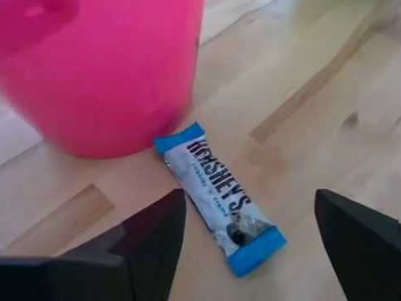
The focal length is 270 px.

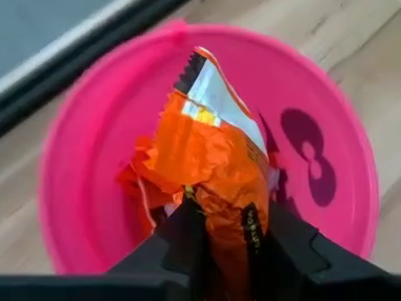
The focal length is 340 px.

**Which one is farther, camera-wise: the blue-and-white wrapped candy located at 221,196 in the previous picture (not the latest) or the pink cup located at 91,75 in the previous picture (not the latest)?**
blue-and-white wrapped candy

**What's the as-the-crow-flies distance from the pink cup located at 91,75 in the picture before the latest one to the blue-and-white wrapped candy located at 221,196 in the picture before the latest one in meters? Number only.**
0.087

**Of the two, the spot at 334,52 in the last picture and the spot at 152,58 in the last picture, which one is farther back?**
spot at 334,52 in the last picture

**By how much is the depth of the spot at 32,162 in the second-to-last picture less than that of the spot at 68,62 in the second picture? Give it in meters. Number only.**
0.087

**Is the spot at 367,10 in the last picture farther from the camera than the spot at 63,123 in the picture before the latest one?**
Yep.

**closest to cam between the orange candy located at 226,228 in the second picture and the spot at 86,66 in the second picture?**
orange candy located at 226,228 in the second picture

